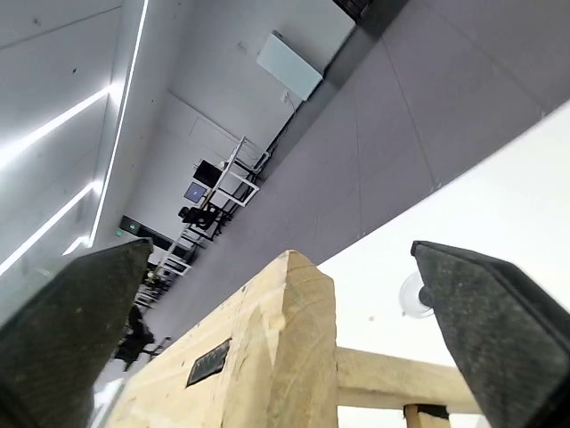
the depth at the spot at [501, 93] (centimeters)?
105.3 centimeters
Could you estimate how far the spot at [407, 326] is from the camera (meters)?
0.294 meters
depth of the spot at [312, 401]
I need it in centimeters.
7.4 centimeters
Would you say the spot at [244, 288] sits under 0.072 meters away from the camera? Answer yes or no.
No
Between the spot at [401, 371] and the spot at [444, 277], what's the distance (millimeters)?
59 millimeters
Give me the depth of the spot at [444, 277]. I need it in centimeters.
7.8 centimeters
